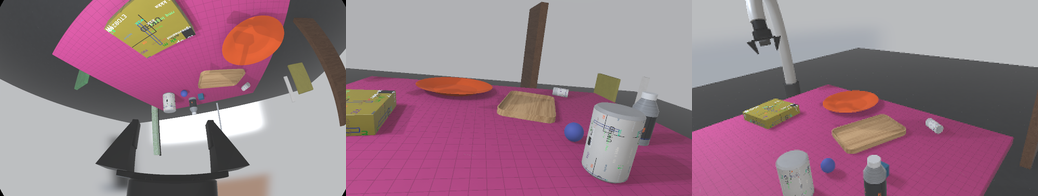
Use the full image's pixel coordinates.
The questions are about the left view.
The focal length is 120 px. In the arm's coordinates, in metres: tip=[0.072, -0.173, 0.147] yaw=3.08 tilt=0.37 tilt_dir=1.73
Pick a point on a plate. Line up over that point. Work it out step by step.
Plate: pixel (253, 40)
Going straight down, the gripper lands at: (164, 7)
Error right in the picture ≈ 0.305 m
Error up in the picture ≈ -0.114 m
Picture right, in the arm's axes = (cos(yaw), sin(yaw)) = (cos(3.08), sin(3.08)) = (-0.998, 0.062)
Picture up, in the arm's axes = (-sin(yaw), cos(yaw)) = (-0.062, -0.998)
Move = error right × picture right + error up × picture up = 0.305 × (-0.998, 0.062) + (-0.114) × (-0.062, -0.998) = (-0.297, 0.133) m
Target = tip + move = (0.072, -0.173) + (-0.297, 0.133) = (-0.225, -0.040) m
Distance to move = √((-0.297)² + 0.133²) = 0.325 m
Lined up already (within 0.02 m)? 0.325 ≥ 0.02, so no
